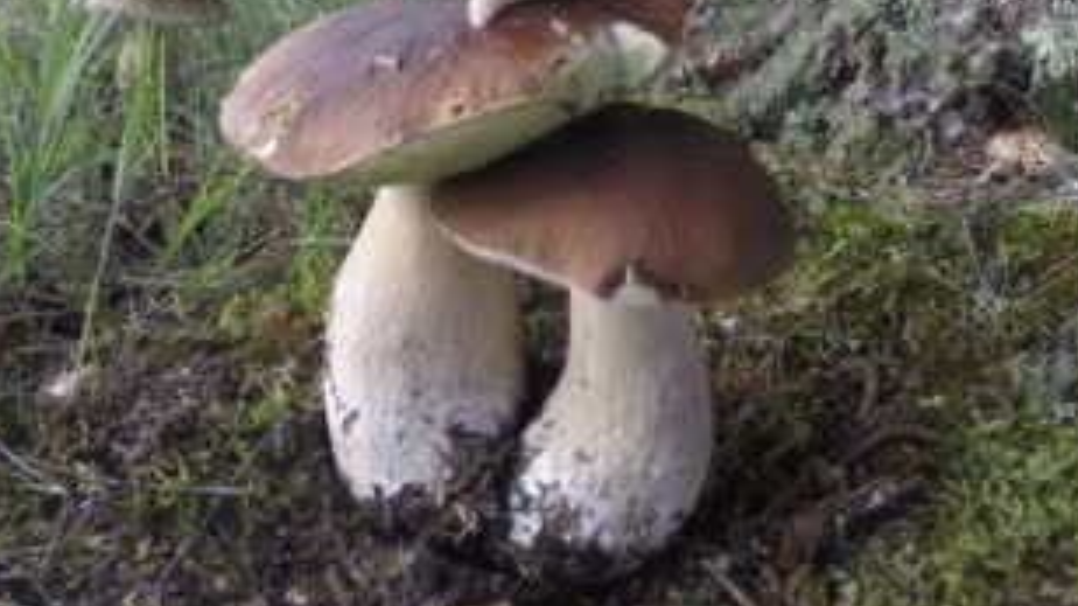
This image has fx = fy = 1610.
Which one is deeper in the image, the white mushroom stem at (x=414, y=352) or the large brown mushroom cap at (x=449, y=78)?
The white mushroom stem is the farther one.
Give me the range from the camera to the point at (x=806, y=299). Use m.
It's 0.512 m away.
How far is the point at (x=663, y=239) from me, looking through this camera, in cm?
It's roughly 37.9 cm from the lens.
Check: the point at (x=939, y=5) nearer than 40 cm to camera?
no
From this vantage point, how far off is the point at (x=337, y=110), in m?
Its depth is about 0.388 m.
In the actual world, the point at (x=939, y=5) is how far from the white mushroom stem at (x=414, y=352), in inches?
Estimated: 10.8 in.
